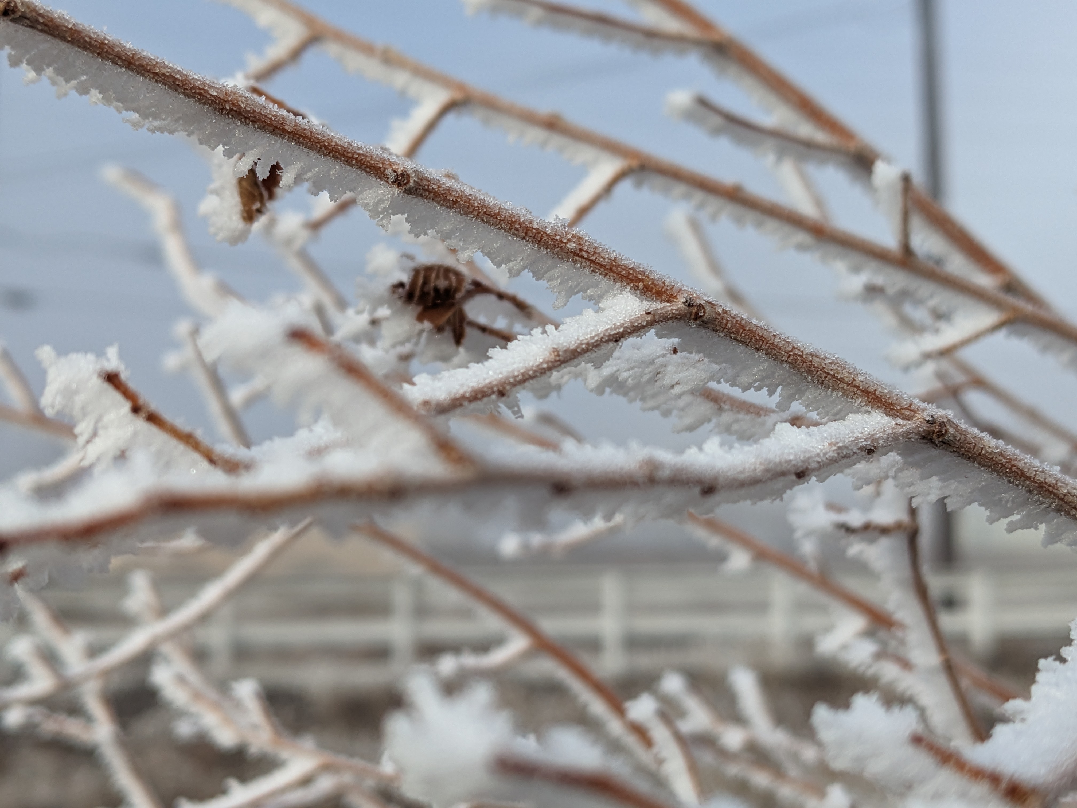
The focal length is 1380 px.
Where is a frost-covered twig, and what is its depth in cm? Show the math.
Position in the image: (839, 594)
Opposite edges: (690, 513), (1017, 697)
Apparent size = √((1017 - 690)² + (697 - 513)²) = 375 px
Real size ≈ 8.2 cm
Distance from the camera = focal length · real size / apparent size = 1380 · 8.2 / 375 = 30.2 cm
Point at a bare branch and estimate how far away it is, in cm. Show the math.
Position in the image: (939, 638)
Opposite edges: (911, 517), (978, 741)
Apparent size = √((978 - 911)² + (741 - 517)²) = 234 px
Real size ≈ 3.5 cm
Distance from the camera = focal length · real size / apparent size = 1380 · 3.5 / 234 = 20.6 cm
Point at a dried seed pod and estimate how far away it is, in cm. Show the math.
Position in the image: (444, 298)
Opposite edges: (410, 278), (508, 338)
Apparent size = √((508 - 410)² + (338 - 278)²) = 115 px
Real size ≈ 1.6 cm
Distance from the camera = focal length · real size / apparent size = 1380 · 1.6 / 115 = 19.2 cm
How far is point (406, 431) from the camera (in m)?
0.120
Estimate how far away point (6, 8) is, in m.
0.147
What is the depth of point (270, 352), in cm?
12.1
